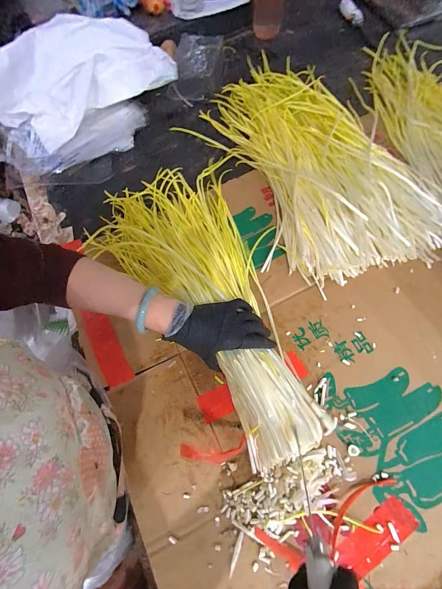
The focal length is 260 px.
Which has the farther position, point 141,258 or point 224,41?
point 224,41

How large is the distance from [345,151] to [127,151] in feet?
1.532

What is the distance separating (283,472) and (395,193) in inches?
19.86

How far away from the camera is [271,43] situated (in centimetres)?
78.4

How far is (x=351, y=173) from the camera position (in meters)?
0.509

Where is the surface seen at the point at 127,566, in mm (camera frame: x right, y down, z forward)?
(-178, 518, 465)

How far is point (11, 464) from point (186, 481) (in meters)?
0.285

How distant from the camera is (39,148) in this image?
0.588 metres

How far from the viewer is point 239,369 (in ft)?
1.220

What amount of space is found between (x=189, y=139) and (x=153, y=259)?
36.1cm

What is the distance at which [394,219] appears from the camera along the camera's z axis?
0.475 m

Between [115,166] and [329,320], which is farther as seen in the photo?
[115,166]

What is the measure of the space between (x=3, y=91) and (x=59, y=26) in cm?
17.9

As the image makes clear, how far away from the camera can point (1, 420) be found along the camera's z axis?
0.561 ft

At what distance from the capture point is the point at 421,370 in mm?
414

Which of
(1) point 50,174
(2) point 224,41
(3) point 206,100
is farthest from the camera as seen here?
(2) point 224,41

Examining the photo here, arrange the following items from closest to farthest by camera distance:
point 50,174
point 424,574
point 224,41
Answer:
1. point 424,574
2. point 50,174
3. point 224,41

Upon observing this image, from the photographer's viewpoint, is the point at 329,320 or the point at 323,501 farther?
the point at 329,320

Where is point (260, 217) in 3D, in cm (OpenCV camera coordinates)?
(7.8, -15.1, 53.9)

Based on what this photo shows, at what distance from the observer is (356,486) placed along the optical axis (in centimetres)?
36.0

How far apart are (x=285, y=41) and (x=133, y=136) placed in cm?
52.0

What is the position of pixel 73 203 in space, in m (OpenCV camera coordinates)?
(-0.336, -0.204, 0.605)

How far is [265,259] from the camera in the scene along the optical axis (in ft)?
1.652
